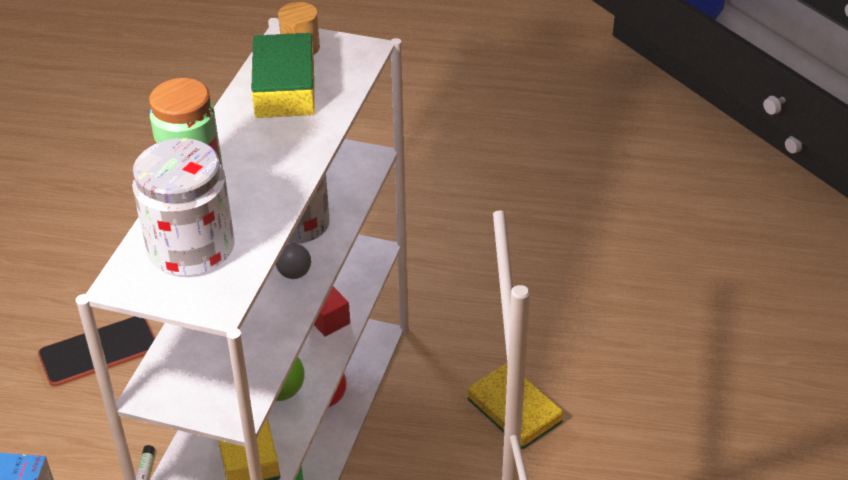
the sponge at pixel <283, 75> observed depth (m): 1.43
the ball at pixel <294, 261> observed depth (m): 1.46
the block at pixel <333, 313> observed depth (m): 1.63
